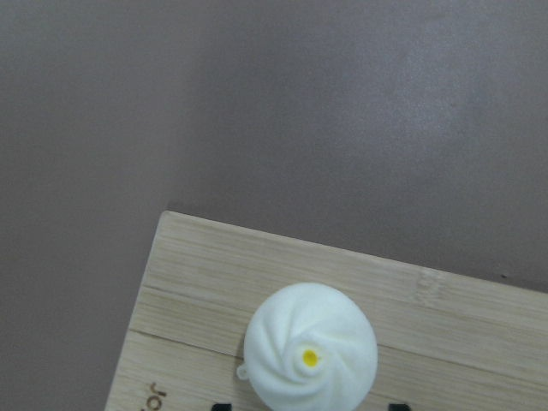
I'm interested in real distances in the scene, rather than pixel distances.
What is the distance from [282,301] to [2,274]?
17.3 cm

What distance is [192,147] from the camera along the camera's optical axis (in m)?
0.239

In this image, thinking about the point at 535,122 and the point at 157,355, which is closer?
the point at 157,355

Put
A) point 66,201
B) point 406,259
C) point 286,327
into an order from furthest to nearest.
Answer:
point 66,201 > point 406,259 > point 286,327

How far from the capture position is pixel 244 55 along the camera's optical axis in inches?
9.77

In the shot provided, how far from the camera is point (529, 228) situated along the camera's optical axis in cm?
21.6

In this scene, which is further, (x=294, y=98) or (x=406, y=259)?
(x=294, y=98)

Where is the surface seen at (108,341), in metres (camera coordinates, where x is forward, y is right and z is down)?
(0.219, -0.092, 0.076)

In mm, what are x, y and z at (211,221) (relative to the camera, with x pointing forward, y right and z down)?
(211, -34, 9)

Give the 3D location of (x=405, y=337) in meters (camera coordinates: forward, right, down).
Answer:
(0.191, 0.063, 0.065)

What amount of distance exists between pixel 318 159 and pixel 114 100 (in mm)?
133

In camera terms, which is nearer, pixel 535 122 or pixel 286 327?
pixel 286 327

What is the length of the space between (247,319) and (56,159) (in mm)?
154

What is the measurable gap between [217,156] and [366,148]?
0.089 m

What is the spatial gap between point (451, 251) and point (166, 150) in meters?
0.174

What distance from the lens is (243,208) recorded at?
229 mm

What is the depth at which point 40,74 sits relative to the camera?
0.255m

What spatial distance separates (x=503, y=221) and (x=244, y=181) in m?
0.146

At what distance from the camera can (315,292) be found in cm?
17.5

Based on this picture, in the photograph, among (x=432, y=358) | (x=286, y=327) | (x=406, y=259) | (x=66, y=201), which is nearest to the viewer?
(x=286, y=327)

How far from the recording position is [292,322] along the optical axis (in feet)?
0.539

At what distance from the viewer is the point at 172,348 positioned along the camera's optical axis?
0.198 m

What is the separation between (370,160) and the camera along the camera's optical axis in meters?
0.230
